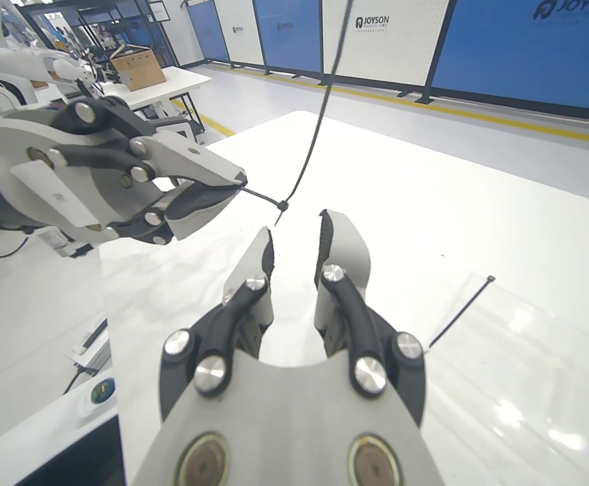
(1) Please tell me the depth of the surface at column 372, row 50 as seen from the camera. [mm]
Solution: Depth: 2137 millimetres.
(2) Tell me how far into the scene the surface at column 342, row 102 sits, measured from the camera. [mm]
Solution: 2238 millimetres or so.
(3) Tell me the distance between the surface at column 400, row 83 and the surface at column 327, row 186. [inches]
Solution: Somewhere around 98.3 inches.
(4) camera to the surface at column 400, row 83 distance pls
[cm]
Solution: That's 213.3 centimetres.
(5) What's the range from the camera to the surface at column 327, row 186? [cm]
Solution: Depth: 37.1 centimetres.
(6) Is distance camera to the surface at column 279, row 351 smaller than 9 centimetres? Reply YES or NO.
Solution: NO
